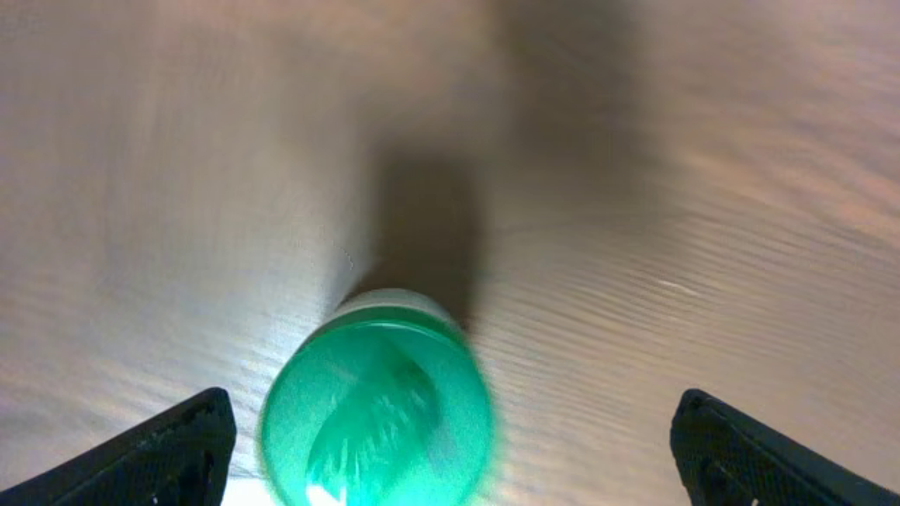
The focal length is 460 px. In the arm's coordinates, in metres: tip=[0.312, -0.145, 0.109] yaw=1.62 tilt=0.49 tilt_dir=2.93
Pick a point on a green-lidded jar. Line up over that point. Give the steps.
Green-lidded jar: at (380, 415)
Going straight down, the gripper lands at: (432, 373)
Offset right in the picture ≈ -0.015 m
Offset up in the picture ≈ -0.011 m
Picture right, in the arm's axes = (cos(yaw), sin(yaw)) = (cos(1.62), sin(1.62)) = (-0.049, 0.999)
Picture up, in the arm's axes = (-sin(yaw), cos(yaw)) = (-0.999, -0.049)
Move = offset right × picture right + offset up × picture up = -0.015 × (-0.049, 0.999) + (-0.011) × (-0.999, -0.049) = (0.012, -0.014) m
New position = tip + move = (0.312, -0.145) + (0.012, -0.014) = (0.324, -0.159) m
Length of the move = √(0.012² + (-0.014)²) = 0.018 m
Lined up already (within 0.02 m)? 0.018 < 0.02, so yes
